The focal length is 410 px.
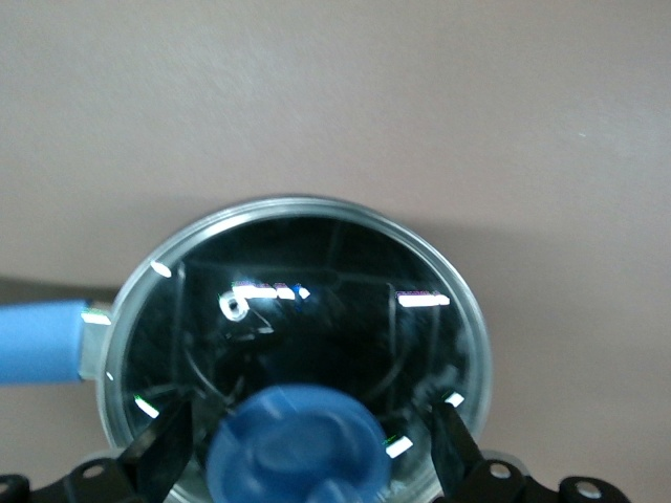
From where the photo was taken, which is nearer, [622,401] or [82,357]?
[82,357]

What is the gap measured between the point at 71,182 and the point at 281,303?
15.0 centimetres

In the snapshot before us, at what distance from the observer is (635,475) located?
1.067ft

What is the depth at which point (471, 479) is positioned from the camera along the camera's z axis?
0.10 m

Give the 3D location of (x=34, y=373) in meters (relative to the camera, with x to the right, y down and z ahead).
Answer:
(-0.138, 0.053, 0.182)

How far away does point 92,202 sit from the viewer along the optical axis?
0.24 meters

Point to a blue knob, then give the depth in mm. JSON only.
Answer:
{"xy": [298, 445], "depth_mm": 145}

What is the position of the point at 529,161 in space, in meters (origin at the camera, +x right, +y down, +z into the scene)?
(0.122, -0.060, 0.258)

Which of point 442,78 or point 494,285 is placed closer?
point 442,78

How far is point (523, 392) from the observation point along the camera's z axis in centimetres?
29.8

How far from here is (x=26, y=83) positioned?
22.0 cm

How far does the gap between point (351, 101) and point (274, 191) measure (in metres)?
0.07

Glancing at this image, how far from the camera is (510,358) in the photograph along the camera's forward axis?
29.0cm

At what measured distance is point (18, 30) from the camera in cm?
21.4

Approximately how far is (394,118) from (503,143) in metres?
0.07

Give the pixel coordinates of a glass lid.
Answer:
(305, 304)

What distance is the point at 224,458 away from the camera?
14.3 cm

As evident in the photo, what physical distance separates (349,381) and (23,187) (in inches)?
8.47
